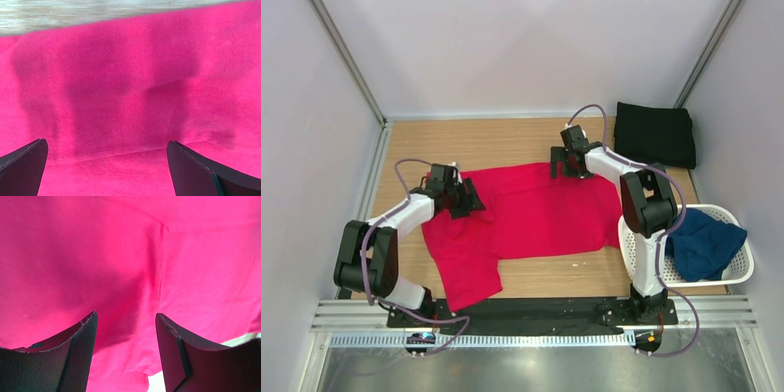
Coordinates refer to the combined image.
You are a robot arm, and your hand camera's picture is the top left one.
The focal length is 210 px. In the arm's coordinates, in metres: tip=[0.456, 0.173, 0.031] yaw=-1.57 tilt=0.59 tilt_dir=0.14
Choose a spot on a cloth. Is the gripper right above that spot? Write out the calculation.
Cloth: at (108, 195)
Spot straight below the gripper: (107, 139)
Gap right in the image ≈ 0.001 m
Gap up in the image ≈ -0.053 m
Image right, in the arm's axes = (cos(yaw), sin(yaw)) = (cos(-1.57), sin(-1.57)) = (0.001, -1.000)
Image up, in the arm's axes = (-sin(yaw), cos(yaw)) = (1.000, 0.001)
Move = gap right × image right + gap up × image up = 0.001 × (0.001, -1.000) + (-0.053) × (1.000, 0.001) = (-0.053, -0.001) m
New position = tip + move = (0.456, 0.173) + (-0.053, -0.001) = (0.403, 0.172) m
Distance to move = √((-0.053)² + (-0.001)²) = 0.053 m
Lined up (within 0.02 m)? 0.053 ≥ 0.02, so no
